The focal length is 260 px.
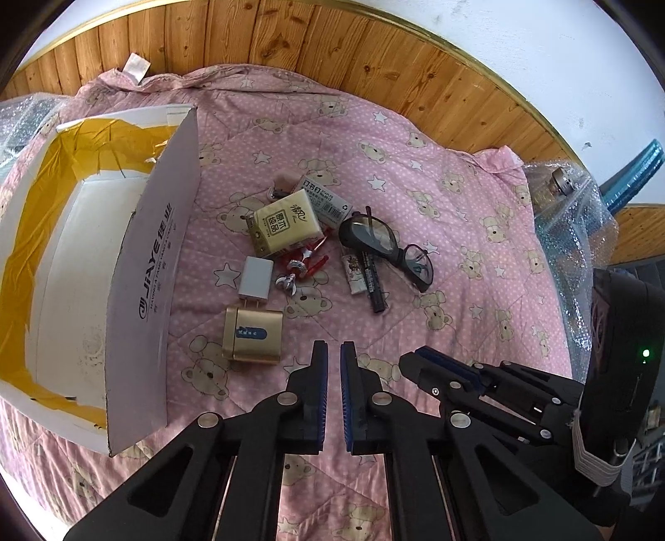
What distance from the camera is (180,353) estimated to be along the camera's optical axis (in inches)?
8.71

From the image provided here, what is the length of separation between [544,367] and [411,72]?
0.63 m

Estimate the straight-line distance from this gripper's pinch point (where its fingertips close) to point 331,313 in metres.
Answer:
0.15

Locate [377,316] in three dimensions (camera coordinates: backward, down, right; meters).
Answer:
(-0.298, 0.041, 0.053)

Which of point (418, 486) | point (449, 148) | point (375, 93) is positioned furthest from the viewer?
point (449, 148)

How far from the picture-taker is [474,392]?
0.12m

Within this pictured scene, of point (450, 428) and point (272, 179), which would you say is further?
point (272, 179)

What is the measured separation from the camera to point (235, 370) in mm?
231

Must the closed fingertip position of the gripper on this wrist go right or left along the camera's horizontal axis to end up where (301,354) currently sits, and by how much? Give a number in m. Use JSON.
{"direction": "left", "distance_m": 0.033}

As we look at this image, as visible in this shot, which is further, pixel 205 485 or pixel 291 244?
pixel 291 244

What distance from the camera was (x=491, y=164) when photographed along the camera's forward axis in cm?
47.2

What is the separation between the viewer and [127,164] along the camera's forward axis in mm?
233

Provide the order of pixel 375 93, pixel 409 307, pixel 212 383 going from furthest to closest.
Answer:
pixel 375 93
pixel 409 307
pixel 212 383

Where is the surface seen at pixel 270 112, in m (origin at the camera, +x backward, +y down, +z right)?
(-0.357, -0.289, -0.106)

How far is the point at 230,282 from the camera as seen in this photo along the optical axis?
262 mm

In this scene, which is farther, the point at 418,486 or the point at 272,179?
the point at 272,179

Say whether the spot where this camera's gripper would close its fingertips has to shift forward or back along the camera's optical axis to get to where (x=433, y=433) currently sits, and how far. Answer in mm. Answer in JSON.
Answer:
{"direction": "back", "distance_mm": 66}

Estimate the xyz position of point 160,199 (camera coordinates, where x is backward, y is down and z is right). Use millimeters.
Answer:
(-172, -70, -145)

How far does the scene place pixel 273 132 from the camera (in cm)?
34.4

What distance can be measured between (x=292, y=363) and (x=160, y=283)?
15.4 cm

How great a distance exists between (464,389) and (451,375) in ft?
0.04

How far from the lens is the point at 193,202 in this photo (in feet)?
0.92

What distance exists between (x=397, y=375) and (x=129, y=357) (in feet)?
0.89

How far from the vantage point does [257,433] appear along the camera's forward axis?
0.06m

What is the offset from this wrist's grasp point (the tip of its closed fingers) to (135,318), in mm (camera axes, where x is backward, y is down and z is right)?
(-20, -7, -149)

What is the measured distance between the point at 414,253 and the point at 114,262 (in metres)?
0.40

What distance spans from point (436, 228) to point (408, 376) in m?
0.29
